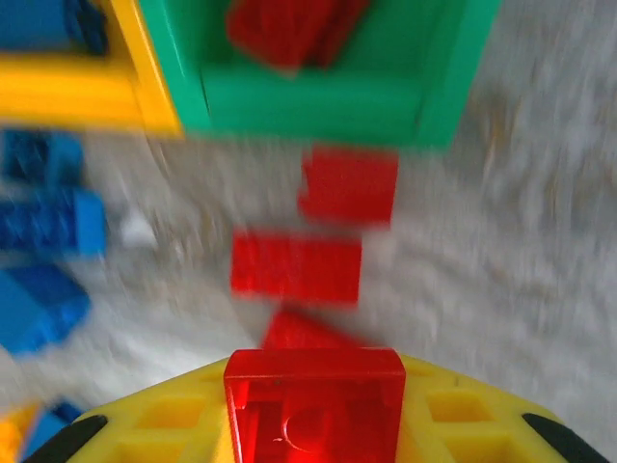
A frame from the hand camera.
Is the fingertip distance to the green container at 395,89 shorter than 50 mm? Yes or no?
no
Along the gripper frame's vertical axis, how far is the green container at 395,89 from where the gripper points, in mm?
up 60 mm
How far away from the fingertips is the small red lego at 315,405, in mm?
roughly 25 mm
